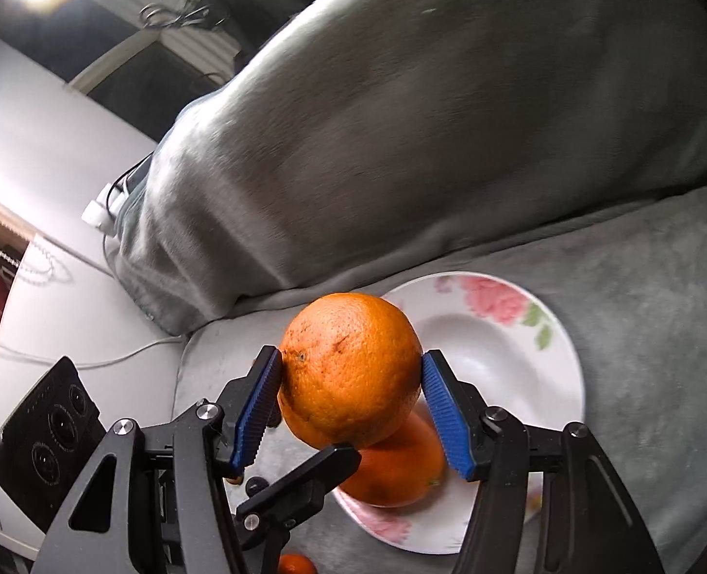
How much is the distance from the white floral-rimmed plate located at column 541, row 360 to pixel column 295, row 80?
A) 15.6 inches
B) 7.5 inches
B)
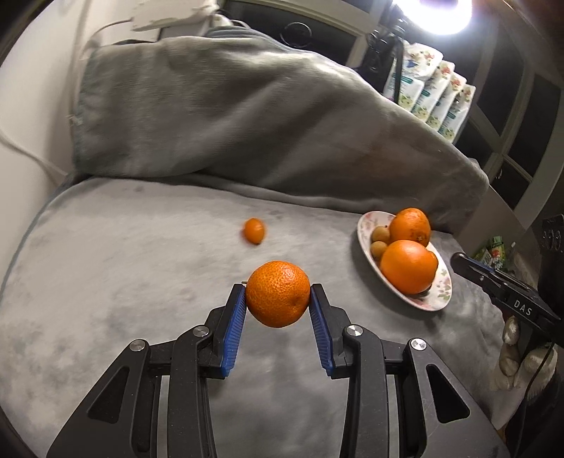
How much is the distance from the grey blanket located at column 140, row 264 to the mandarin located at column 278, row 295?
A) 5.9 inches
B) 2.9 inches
A)
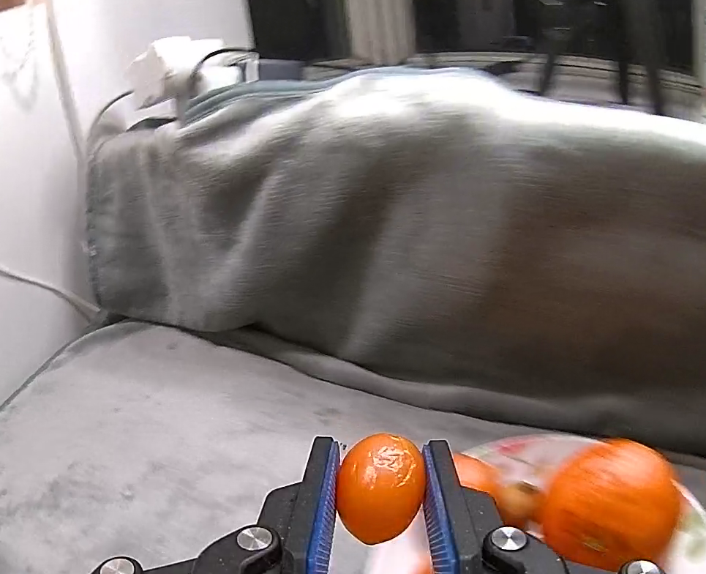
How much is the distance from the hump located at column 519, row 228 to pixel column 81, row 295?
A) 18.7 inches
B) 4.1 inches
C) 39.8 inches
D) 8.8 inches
A)
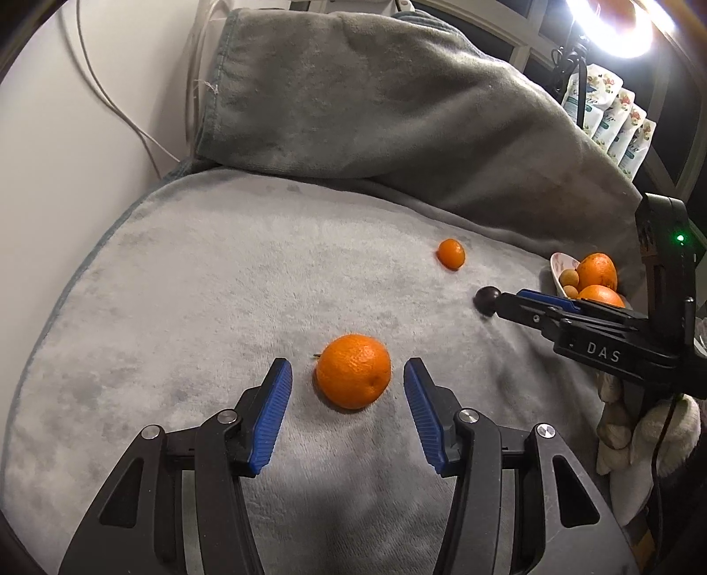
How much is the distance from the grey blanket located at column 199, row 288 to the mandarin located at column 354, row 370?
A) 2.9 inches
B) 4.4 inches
B)
